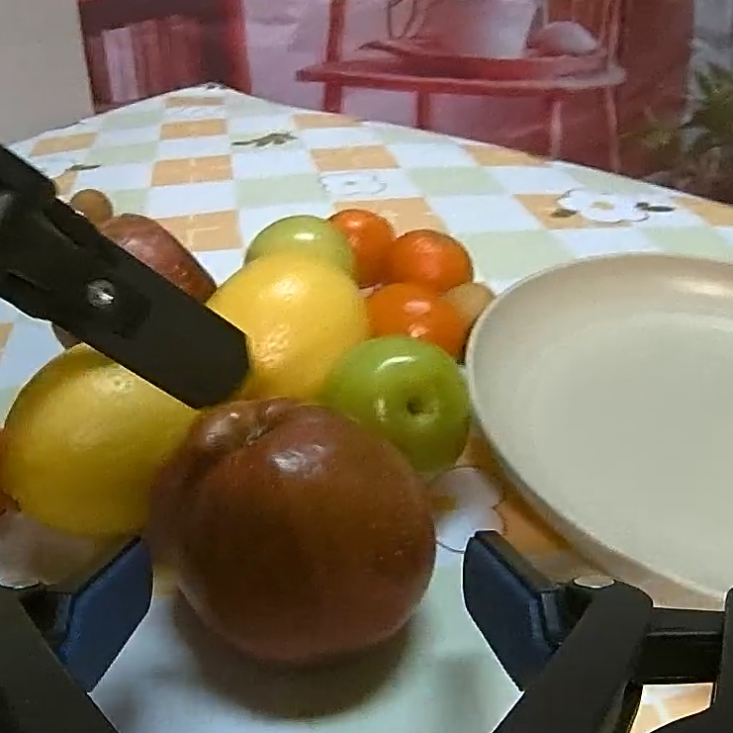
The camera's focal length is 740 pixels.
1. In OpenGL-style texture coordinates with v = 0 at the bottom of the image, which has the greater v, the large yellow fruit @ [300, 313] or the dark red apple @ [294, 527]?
The large yellow fruit.
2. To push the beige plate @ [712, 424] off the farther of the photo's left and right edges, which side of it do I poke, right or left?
Right.
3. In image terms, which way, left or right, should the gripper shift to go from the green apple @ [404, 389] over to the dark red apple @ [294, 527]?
Left.
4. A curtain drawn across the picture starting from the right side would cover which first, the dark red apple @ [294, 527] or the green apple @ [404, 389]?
The green apple.
